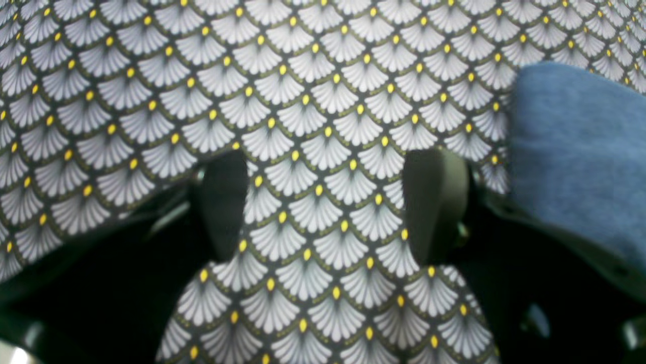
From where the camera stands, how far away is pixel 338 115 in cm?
18.8

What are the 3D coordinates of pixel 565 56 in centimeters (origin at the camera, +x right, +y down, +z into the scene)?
(18.4, -10.0, 21.0)

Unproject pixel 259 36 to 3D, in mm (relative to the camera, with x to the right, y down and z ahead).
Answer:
(-49, -106, 195)

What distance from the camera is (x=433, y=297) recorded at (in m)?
0.168

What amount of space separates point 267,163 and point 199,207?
10.4cm

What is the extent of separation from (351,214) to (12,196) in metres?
0.204

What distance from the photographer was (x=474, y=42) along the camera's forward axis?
207 millimetres

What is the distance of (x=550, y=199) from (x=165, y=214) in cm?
20.4

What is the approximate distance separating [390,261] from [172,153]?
154mm

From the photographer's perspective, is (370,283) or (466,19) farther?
(466,19)

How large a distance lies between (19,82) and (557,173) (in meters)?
0.348

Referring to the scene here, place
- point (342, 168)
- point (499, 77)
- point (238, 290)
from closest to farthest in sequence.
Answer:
point (238, 290), point (342, 168), point (499, 77)

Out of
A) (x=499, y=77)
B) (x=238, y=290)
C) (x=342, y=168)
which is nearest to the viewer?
(x=238, y=290)

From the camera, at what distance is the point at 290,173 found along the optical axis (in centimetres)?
17.7

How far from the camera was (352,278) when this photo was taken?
0.549 ft

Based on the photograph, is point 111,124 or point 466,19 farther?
point 466,19

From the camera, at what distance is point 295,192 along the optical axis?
17.4 cm

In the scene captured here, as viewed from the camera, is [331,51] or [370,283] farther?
[331,51]

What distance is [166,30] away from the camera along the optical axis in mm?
190

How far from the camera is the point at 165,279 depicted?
70 millimetres

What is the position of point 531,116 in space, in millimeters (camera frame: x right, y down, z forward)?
(135, -45, 180)

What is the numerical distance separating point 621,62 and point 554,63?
8.0 centimetres

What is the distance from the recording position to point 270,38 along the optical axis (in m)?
0.195
